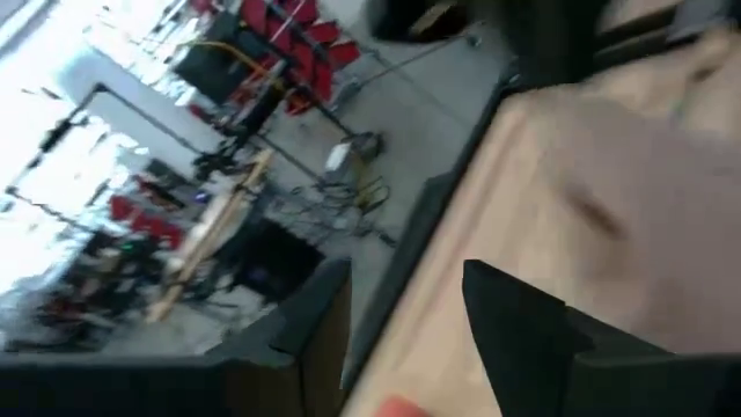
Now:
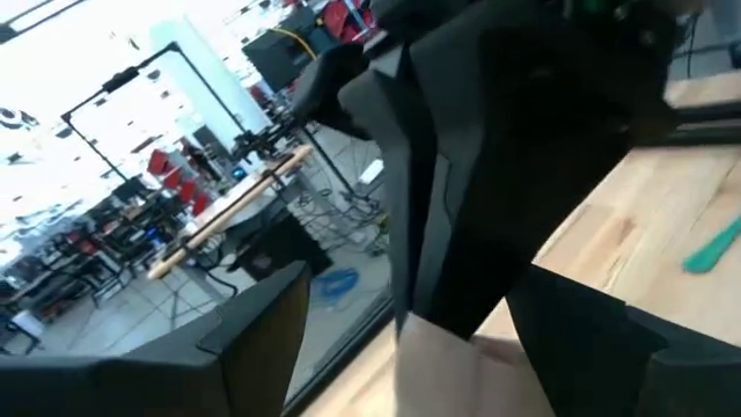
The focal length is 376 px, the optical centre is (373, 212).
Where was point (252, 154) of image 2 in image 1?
[215, 173]
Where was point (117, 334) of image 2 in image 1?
hidden
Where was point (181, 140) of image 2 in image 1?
[135, 179]
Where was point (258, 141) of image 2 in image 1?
[217, 159]
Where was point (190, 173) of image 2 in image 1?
[152, 209]
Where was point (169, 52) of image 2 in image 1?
[98, 94]
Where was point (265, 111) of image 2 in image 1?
[211, 126]
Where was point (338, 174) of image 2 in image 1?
[304, 169]
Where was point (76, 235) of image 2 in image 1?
[57, 304]
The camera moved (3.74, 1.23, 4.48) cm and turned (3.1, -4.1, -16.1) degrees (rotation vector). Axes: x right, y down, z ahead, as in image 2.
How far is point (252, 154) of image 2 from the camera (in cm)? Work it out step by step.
In image 1: (215, 173)
Lens distortion: small
Without the rotation = (215, 173) rotated by (-3.1, 4.1, 16.1) degrees = (260, 157)
Shift in x = 260 - 252 = 8 px, too small to triangulate
Depth ~ 295.9 cm
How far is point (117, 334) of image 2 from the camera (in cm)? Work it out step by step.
In image 1: hidden, so can't triangulate
Depth ~ 401.3 cm
